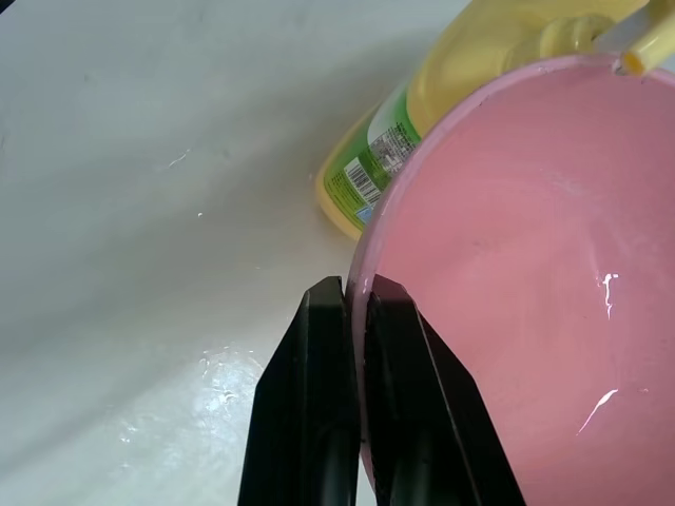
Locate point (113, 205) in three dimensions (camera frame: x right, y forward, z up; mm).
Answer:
(-122, 231, 27)

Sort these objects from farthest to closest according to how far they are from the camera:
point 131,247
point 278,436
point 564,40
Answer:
point 131,247, point 564,40, point 278,436

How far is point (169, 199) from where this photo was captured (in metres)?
0.241

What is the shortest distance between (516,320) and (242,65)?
225 mm

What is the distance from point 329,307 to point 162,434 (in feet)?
0.625

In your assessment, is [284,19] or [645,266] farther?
[284,19]

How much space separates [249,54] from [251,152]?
0.068m

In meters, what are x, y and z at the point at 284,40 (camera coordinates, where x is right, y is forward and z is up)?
(-0.032, 0.279, 0.143)

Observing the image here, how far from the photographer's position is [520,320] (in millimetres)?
141

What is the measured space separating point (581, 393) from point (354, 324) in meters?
0.115

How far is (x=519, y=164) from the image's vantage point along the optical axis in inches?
5.00

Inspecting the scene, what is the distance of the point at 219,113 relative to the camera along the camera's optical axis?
0.842ft

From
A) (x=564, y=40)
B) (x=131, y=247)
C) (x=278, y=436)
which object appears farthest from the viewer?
(x=131, y=247)

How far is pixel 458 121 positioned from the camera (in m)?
0.085

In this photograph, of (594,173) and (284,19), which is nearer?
(594,173)

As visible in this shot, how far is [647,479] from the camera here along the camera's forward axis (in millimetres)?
140

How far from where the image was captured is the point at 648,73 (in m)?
0.101

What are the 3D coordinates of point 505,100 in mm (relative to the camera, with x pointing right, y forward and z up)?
(43, 101, 37)

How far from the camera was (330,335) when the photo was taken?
2.69 inches

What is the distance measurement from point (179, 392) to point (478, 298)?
16.8 centimetres

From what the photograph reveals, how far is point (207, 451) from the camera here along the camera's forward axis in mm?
223

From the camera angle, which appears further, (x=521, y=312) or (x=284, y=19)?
(x=284, y=19)

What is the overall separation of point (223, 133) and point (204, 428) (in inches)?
6.77
